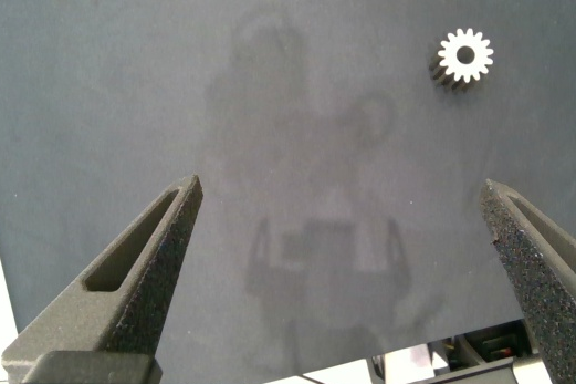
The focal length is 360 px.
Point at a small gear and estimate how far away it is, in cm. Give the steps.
Pixel: (461, 61)
Edges: (442, 48), (485, 72)
Span in pixels = sqrt((485 - 442)**2 + (72 - 48)**2) = 49 px
Real span ~ 3.9 cm
Distance from the camera = focal length * real span / span in pixels = 360 * 3.9 / 49 = 28.7 cm
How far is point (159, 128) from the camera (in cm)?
30.4
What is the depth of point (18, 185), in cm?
30.2
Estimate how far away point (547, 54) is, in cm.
30.5
